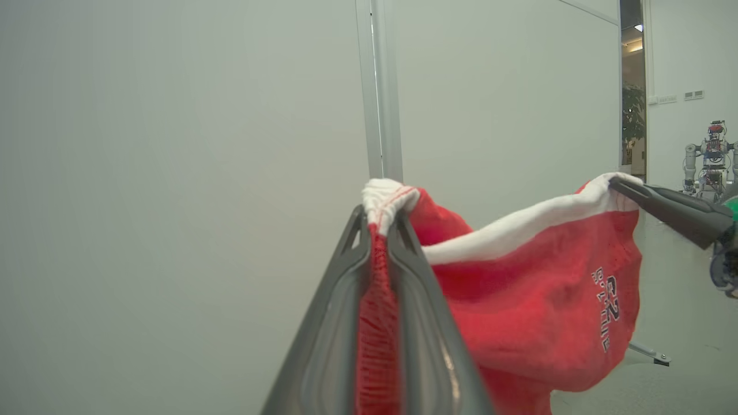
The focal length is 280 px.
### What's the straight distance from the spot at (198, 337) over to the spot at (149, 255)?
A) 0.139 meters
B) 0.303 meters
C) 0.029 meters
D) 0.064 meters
A) 0.139 meters

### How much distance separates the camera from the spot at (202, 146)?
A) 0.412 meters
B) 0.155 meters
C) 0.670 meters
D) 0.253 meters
A) 0.412 meters

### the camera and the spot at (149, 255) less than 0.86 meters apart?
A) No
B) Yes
B) Yes

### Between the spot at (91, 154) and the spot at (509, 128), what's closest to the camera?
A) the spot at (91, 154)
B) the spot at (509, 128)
A) the spot at (91, 154)

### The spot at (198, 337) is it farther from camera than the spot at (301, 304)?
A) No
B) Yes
A) No

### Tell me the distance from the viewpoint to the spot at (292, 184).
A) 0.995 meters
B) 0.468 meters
B) 0.468 meters

